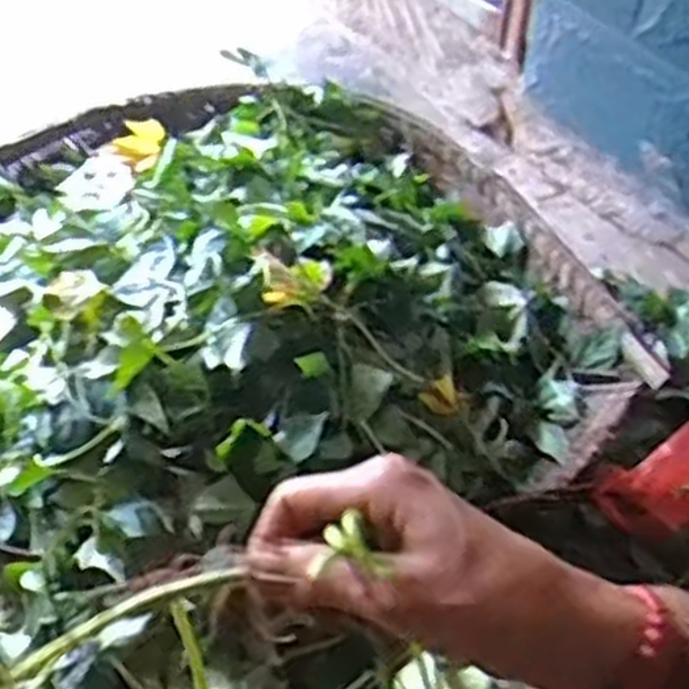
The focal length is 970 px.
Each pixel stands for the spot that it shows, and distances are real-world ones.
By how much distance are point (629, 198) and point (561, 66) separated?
0.760 ft

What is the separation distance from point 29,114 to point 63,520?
784 millimetres

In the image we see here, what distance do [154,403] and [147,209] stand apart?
292 mm

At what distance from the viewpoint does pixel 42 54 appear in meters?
1.78

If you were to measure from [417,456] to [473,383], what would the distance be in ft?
0.44

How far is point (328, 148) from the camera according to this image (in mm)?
1428

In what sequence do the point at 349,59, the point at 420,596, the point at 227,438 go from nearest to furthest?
the point at 420,596 → the point at 227,438 → the point at 349,59

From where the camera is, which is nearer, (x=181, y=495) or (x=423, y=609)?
(x=423, y=609)

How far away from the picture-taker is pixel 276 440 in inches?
38.22

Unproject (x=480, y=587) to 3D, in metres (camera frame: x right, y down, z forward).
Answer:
(0.048, 0.085, 0.346)

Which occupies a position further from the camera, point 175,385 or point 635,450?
point 635,450

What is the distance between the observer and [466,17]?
1.65m

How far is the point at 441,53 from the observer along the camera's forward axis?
1.75 metres

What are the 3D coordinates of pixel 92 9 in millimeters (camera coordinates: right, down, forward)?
(-512, -680, 1915)

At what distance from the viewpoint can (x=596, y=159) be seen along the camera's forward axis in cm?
155.0

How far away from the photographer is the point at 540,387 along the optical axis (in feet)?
4.02

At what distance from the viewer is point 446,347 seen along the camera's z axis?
117.5cm

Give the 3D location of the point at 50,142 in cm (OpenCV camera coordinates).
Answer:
(-45.2, -31.1, 145.5)

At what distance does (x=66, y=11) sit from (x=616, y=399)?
4.497 feet

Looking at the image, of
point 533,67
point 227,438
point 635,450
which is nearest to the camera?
point 227,438

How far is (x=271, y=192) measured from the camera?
1181mm

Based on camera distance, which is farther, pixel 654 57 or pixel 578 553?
pixel 654 57

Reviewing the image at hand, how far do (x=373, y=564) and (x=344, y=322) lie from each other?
71.7 cm
